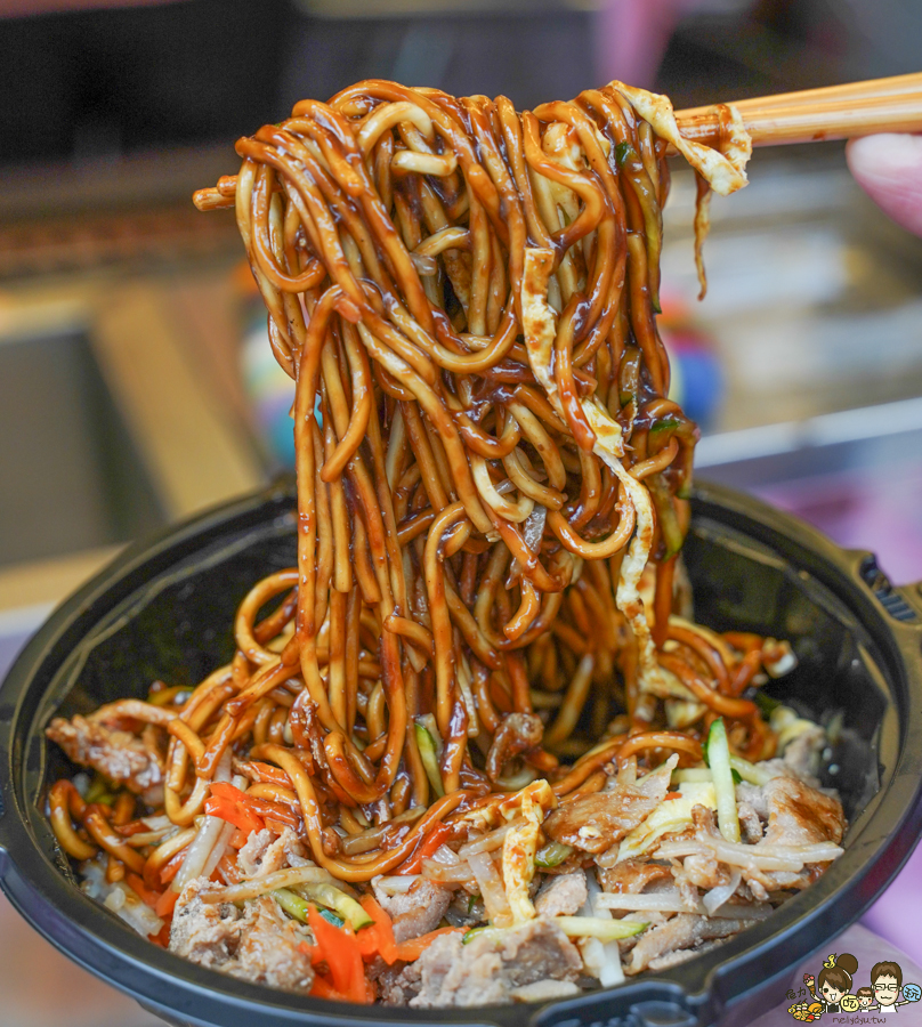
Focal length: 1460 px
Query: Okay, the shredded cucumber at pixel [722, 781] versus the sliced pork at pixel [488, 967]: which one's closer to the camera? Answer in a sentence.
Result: Between the shredded cucumber at pixel [722, 781] and the sliced pork at pixel [488, 967], the one more in the foreground is the sliced pork.
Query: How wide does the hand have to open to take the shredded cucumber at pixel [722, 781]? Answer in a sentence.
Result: Edge to edge, the shredded cucumber at pixel [722, 781] spans 0.4 centimetres.
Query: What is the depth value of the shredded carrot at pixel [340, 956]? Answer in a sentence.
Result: The estimated depth of the shredded carrot at pixel [340, 956] from the camera is 26.9 centimetres.
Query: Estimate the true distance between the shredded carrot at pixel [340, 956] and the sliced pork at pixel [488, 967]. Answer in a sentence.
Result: The shredded carrot at pixel [340, 956] and the sliced pork at pixel [488, 967] sit about 3.0 centimetres from each other.
